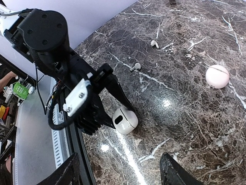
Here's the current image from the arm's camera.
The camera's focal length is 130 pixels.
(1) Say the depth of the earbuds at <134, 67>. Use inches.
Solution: 13.2 in.
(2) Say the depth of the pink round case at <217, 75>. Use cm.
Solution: 19.6 cm.
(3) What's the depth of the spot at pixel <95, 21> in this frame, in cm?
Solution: 62.3 cm.
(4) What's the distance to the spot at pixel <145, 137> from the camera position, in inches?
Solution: 9.3 in.
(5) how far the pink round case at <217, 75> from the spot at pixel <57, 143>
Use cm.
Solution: 44.2 cm.
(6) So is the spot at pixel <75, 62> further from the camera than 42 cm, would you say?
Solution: No.
